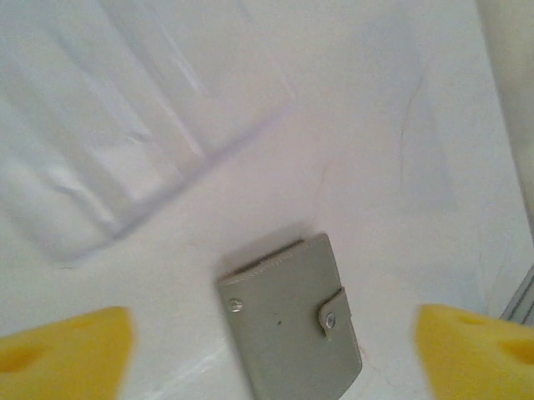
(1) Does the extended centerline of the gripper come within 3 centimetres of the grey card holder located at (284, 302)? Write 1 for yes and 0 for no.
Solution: 0
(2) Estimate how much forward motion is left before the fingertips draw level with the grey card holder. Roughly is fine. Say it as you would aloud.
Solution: Eight centimetres
